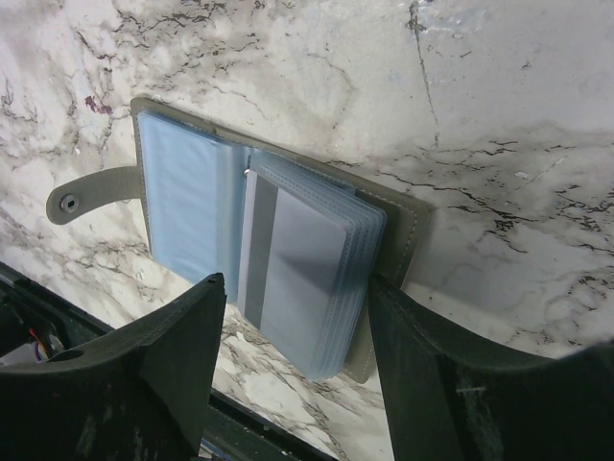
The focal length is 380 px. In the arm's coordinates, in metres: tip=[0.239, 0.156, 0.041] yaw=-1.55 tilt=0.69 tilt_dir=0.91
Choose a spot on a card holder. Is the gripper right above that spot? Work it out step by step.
Card holder: at (203, 181)
Where the gripper would land: (305, 274)
Gap right in the image ≈ -0.061 m
Gap up in the image ≈ 0.026 m
Image right, in the arm's axes = (cos(yaw), sin(yaw)) = (cos(-1.55), sin(-1.55)) = (0.021, -1.000)
Image up, in the arm's axes = (-sin(yaw), cos(yaw)) = (1.000, 0.021)
Move = gap right × image right + gap up × image up = -0.061 × (0.021, -1.000) + 0.026 × (1.000, 0.021) = (0.025, 0.062) m
Goal = tip + move = (0.239, 0.156) + (0.025, 0.062) = (0.264, 0.218) m
Length of the move = √(0.025² + 0.062²) = 0.067 m
Lined up (within 0.02 m)? 0.067 ≥ 0.02, so no
